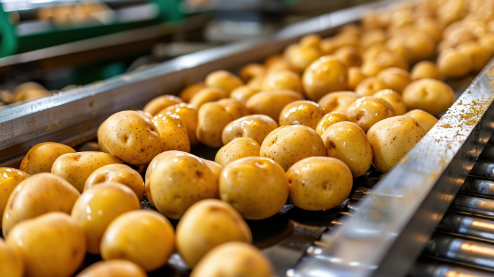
> What distance separates the potato at pixel 209,229 from the camera? No need to be exact. Tell me briefly.
Estimated at 0.54 meters.
> Find the depth of the spot at 328,178. No need to be exact. Tell me briefly.
Roughly 0.64 meters.
> I want to know how far the spot at 170,180 is from the camera. No need to be exact. Tell me briefly.
Close to 0.62 meters.
> So how far is the potato at pixel 209,229 from the spot at 170,180? No need to be exact. Tell me briefly.
Roughly 0.10 meters.
> Please report the distance between the lens and the spot at 399,225. No need to be exact. Tell me briefly.
Looks like 0.52 meters.
> How far is the spot at 117,195 located from the spot at 328,178? No need to be exact. Tell me briefly.
0.20 meters
> What is the distance between the camera and the spot at 117,195? No need to be exact. Answer in a sentence.
That's 0.59 meters.
